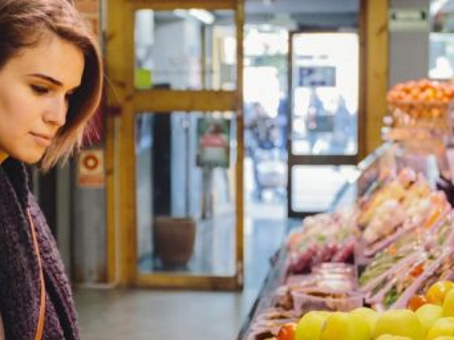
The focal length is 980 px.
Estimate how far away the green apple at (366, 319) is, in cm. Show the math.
Edge pixels: (351, 310), (374, 333)
True size ≈ 7.5 cm
Apparent size = √((374 - 351)² + (333 - 310)²) = 33 px
Distance from the camera = focal length × true size / apparent size = 980 × 7.5 / 33 = 222.7 cm
